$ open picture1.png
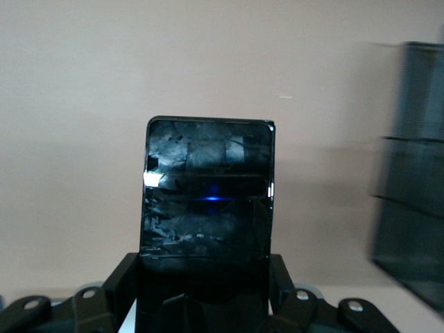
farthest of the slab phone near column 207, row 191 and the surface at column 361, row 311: The slab phone near column 207, row 191.
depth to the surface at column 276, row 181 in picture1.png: 39 cm.
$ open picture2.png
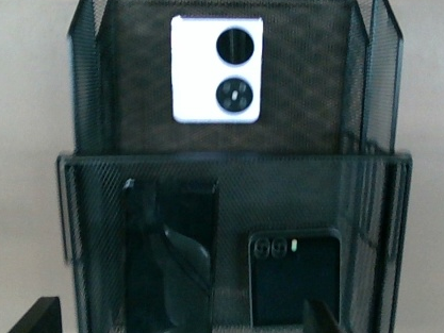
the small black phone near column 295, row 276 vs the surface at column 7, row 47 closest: The small black phone near column 295, row 276.
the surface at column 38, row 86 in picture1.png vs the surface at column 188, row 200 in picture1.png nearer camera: The surface at column 188, row 200 in picture1.png.
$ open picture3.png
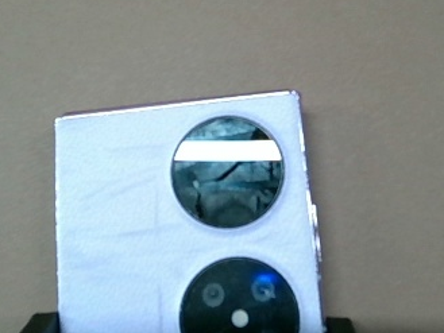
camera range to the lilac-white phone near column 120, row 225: 15 cm.
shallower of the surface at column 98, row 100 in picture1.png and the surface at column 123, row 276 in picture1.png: The surface at column 123, row 276 in picture1.png.
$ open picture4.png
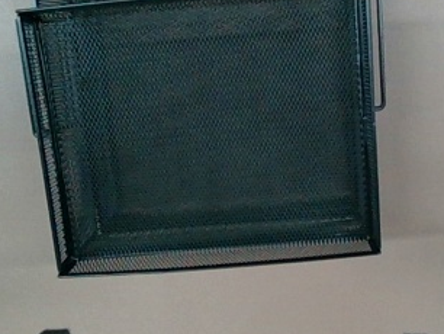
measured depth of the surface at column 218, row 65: 53 cm.
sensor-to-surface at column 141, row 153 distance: 56 cm.
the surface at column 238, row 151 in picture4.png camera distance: 55 cm.
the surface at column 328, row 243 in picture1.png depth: 41 cm.
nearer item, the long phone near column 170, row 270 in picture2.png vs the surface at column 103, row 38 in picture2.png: The long phone near column 170, row 270 in picture2.png.
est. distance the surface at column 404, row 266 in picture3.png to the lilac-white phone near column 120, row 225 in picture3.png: 9 cm.
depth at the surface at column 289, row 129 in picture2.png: 44 cm.
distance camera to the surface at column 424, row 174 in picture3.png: 16 cm.
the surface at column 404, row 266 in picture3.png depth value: 16 cm.
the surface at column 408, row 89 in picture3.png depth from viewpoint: 17 cm.
